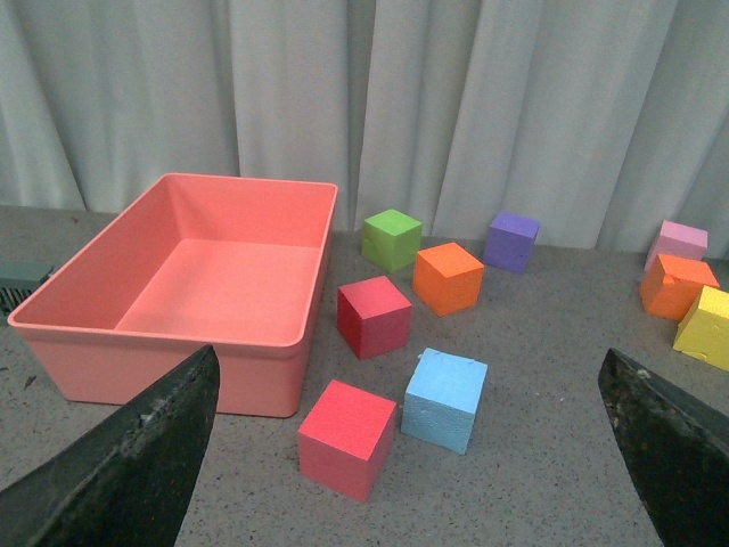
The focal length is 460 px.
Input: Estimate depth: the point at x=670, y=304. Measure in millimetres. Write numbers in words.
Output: five hundred seventy-three millimetres
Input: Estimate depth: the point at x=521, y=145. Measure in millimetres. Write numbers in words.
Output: six hundred sixty-three millimetres
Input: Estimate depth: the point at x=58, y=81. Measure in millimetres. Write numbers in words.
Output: six hundred fifty-five millimetres
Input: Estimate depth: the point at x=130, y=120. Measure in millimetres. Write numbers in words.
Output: six hundred eighty millimetres
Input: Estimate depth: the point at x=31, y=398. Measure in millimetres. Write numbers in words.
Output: four hundred twenty-four millimetres
